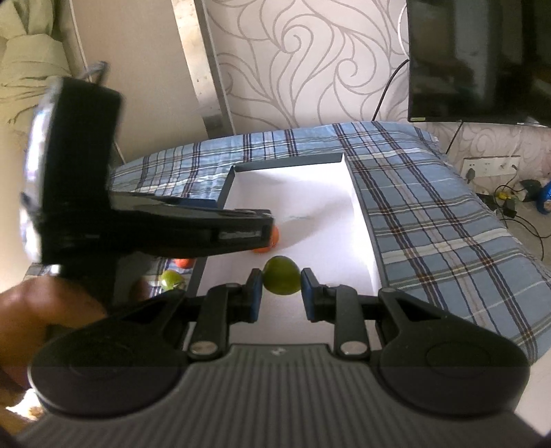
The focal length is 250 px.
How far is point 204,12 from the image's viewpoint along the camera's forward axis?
429mm

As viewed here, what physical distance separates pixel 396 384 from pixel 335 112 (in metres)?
0.665

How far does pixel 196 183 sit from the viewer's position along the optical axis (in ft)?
1.434

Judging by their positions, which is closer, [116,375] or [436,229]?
[116,375]

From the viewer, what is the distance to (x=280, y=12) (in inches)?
17.92

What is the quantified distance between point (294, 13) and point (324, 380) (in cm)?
64.0

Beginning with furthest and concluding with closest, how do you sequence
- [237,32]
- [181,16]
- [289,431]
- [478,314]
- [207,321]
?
[237,32]
[181,16]
[478,314]
[207,321]
[289,431]

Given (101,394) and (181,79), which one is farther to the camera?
(181,79)

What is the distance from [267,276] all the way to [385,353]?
98 mm

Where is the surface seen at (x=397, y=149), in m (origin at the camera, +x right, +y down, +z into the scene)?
(0.213, -0.113, 0.416)

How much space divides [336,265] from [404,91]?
56.1cm

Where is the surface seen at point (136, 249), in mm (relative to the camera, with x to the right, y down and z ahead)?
(-64, 17, 101)

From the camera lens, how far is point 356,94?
23.16 inches

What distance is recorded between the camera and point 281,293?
0.147m

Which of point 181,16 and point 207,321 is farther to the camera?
point 181,16

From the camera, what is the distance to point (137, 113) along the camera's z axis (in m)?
0.553

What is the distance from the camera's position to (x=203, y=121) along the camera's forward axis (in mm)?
582

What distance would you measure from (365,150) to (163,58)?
1.609 feet

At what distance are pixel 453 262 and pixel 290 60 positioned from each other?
1.777 ft

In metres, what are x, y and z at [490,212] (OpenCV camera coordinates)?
(0.308, 0.001, 0.279)

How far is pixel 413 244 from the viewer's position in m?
0.263

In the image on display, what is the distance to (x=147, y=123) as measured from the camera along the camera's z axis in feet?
1.883

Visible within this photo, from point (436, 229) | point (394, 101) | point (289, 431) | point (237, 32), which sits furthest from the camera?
point (394, 101)
